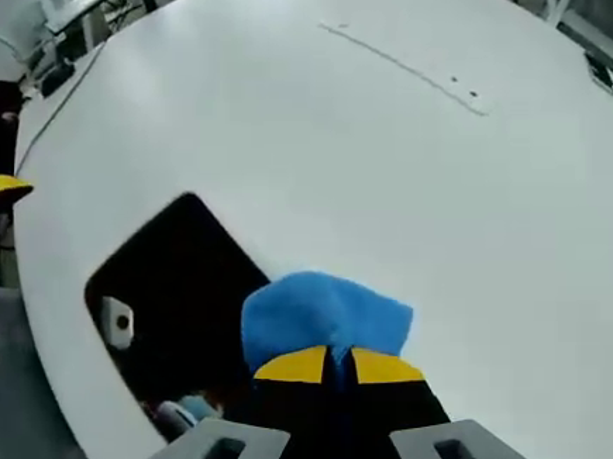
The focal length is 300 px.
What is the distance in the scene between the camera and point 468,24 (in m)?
0.413

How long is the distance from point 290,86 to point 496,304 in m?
0.323

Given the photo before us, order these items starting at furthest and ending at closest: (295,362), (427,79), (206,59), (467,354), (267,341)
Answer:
1. (206,59)
2. (427,79)
3. (467,354)
4. (267,341)
5. (295,362)

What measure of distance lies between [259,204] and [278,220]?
0.93 inches

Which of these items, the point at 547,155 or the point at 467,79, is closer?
the point at 547,155

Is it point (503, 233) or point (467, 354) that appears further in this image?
point (503, 233)

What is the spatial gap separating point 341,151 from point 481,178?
0.479ft

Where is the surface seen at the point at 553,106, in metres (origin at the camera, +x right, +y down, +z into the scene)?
(0.374, -0.186, 0.310)

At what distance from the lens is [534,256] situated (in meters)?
0.223

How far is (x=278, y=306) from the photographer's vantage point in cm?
12.9

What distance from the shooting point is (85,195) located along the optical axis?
28.9 centimetres

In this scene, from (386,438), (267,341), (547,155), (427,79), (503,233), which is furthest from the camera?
(427,79)

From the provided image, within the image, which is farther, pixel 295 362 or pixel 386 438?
pixel 295 362

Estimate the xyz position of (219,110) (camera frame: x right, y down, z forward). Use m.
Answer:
(-0.105, -0.139, 0.323)

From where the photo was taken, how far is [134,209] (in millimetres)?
274

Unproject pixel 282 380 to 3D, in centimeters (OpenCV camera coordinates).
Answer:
(-0.8, 4.7, 8.4)

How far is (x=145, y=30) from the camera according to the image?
0.479m

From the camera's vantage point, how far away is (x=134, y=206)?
0.901 feet

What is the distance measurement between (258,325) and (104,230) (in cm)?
24.1

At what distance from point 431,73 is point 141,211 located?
1.283 ft

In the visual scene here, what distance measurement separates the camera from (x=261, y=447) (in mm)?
53

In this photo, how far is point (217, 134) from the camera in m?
0.306

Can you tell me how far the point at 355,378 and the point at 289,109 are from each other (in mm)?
295
